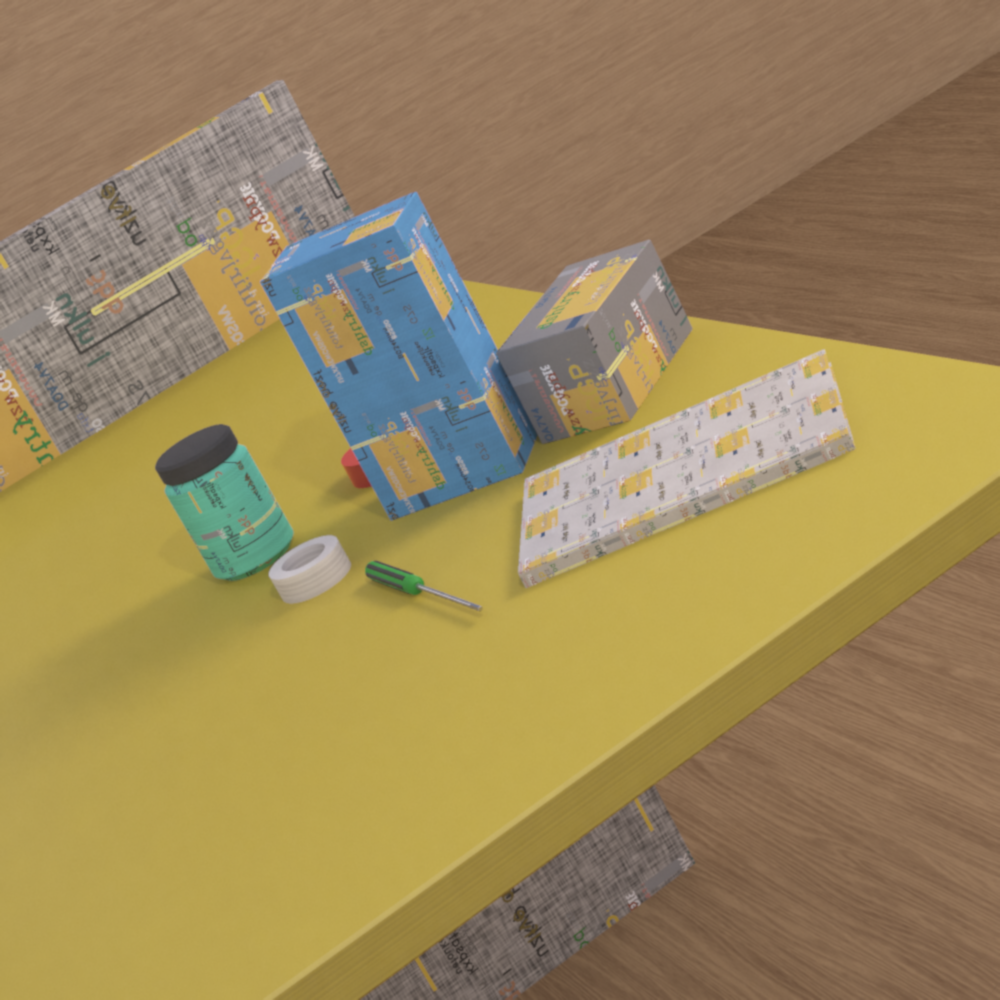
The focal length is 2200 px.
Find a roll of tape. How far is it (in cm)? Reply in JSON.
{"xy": [310, 569], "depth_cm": 141.3}
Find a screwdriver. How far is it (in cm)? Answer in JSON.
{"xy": [408, 582], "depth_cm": 133.5}
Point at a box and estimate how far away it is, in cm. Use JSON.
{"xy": [595, 343], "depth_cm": 141.6}
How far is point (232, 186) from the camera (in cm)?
207.4
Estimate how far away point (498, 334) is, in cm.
173.8
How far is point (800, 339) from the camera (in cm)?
142.1
